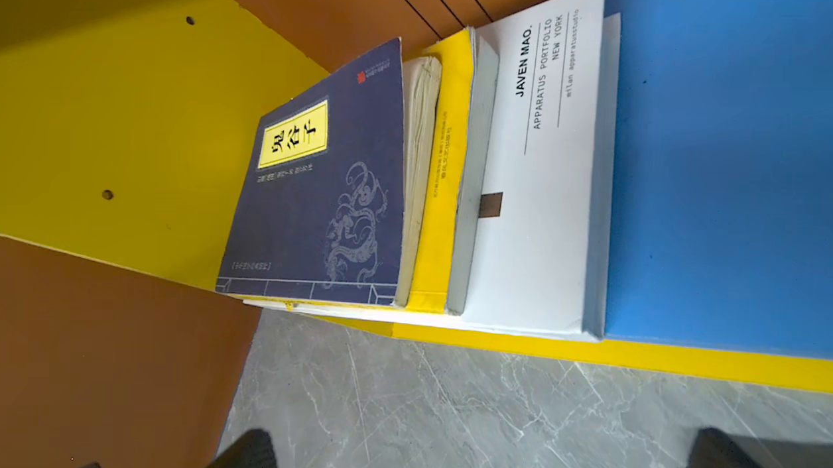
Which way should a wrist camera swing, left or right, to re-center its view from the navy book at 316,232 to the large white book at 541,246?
right
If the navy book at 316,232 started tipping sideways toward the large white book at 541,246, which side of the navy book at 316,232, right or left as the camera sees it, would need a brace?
right
